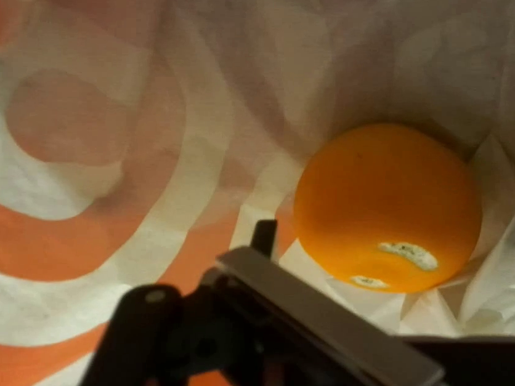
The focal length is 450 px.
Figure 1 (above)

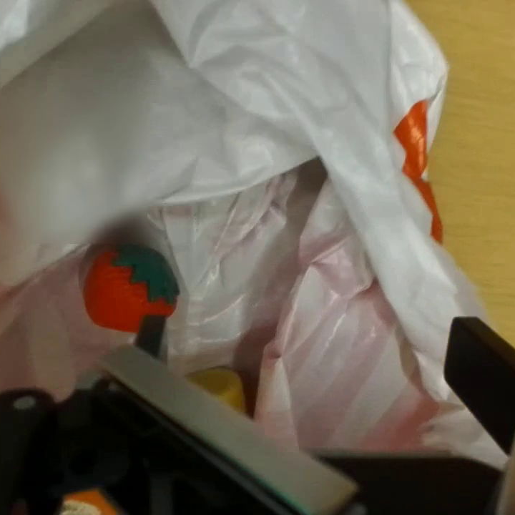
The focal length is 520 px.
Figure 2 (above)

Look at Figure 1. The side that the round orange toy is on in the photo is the right.
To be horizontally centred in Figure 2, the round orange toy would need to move right.
